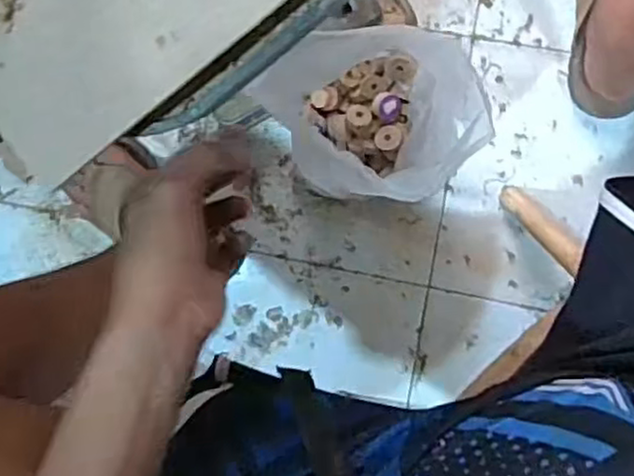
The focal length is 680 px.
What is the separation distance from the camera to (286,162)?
0.808 metres

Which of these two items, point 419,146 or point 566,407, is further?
point 419,146

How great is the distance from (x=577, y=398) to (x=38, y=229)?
703 mm

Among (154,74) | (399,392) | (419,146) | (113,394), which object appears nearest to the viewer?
(154,74)

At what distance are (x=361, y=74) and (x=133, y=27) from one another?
0.460 m

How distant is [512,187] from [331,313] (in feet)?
0.855

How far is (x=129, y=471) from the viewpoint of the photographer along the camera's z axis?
1.191 ft

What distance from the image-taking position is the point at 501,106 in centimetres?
77.5

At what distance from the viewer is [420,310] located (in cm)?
83.8

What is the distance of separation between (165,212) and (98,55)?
97 millimetres

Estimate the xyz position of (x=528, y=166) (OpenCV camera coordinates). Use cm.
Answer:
(24.3, -8.5, 78.4)

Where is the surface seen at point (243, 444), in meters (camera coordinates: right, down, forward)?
(-0.045, 0.122, 0.450)

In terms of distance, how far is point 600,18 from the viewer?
2.133 feet

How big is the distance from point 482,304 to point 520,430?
1.485 ft

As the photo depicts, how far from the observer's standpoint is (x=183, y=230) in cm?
37.9

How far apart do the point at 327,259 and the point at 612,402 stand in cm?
49.5

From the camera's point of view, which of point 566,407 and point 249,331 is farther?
point 249,331

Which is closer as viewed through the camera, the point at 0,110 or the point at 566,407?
the point at 0,110

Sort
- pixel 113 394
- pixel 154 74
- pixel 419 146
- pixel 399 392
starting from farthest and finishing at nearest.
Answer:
pixel 399 392 → pixel 419 146 → pixel 113 394 → pixel 154 74

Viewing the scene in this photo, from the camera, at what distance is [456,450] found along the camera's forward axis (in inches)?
15.46

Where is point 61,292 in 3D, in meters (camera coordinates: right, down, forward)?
(-0.201, 0.039, 0.558)

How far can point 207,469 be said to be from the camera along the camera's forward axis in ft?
1.433

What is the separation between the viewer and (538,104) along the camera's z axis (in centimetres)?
76.8
